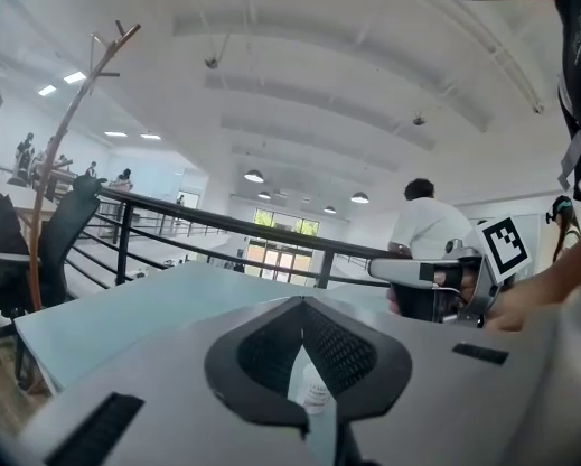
**the depth at the surface at (371, 137) (feet)?**
11

**the depth at the surface at (199, 68) (feet)?**
7

**the depth at the surface at (322, 109) (feet)?**
9

**the depth at the surface at (306, 103) (feet)?**
9

**the depth at the surface at (199, 156) (feet)?**
14

**the depth at the surface at (185, 187) (feet)?**
16

**Give the depth of the surface at (226, 295) relative to the camera. In feet, please.**
2

